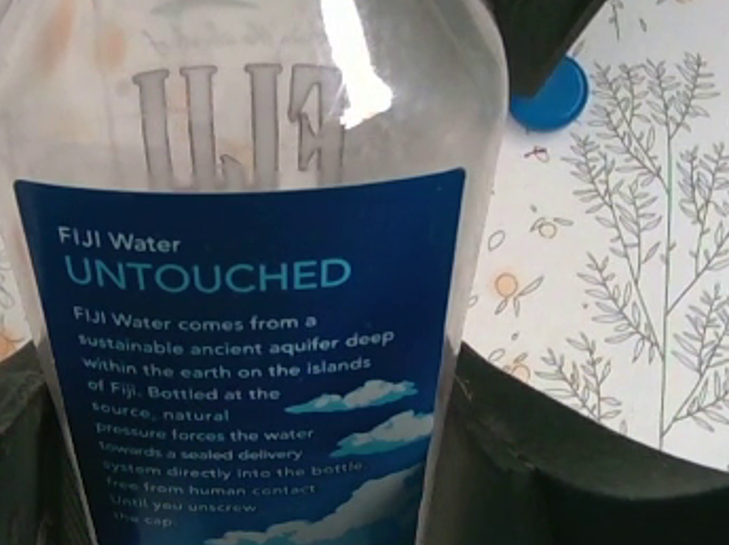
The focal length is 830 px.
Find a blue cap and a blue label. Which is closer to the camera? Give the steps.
Blue cap: at (561, 100), depth ≈ 31.4 cm
Blue label: at (250, 341), depth ≈ 7.8 cm
Comparison: 7.8 < 31.4
Answer: blue label
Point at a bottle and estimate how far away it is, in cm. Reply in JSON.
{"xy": [237, 100], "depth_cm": 7.0}
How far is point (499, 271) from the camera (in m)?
0.317
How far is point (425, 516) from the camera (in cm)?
10.0
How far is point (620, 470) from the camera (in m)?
0.072
